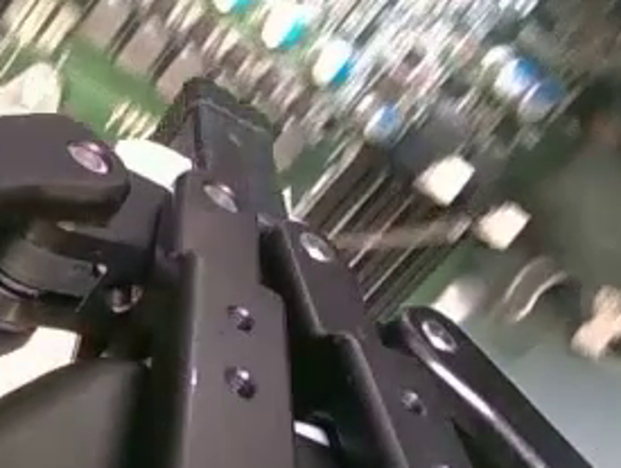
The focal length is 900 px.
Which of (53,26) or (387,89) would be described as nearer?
(53,26)

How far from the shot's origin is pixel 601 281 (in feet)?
0.696

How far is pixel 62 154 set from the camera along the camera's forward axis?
104mm

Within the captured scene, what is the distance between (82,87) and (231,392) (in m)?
0.129

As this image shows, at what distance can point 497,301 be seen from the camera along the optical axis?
0.778ft

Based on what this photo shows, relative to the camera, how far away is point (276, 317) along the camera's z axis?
100mm

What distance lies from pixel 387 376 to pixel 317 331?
1.1 cm

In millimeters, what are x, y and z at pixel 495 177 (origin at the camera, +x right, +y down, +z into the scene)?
(44, -14, 224)

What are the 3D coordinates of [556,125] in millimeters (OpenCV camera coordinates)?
(60, -27, 231)

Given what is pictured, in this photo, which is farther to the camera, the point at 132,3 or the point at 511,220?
the point at 511,220

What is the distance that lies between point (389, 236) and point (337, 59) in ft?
0.172

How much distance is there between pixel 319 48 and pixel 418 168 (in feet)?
0.117

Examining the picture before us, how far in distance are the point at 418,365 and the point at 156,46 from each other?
0.108 metres

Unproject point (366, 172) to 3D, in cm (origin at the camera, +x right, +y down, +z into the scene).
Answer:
(1.3, -1.5, 22.3)

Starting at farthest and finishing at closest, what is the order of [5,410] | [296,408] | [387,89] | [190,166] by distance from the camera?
1. [387,89]
2. [190,166]
3. [296,408]
4. [5,410]

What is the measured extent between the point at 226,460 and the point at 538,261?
0.167 meters

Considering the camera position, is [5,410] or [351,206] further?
[351,206]

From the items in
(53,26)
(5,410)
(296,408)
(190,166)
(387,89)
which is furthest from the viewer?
(387,89)

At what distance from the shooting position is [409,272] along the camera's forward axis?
9.47 inches

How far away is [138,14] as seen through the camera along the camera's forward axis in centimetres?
18.9

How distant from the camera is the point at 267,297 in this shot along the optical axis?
102mm

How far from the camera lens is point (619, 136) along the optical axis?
219mm

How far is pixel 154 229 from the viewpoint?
11.3 cm
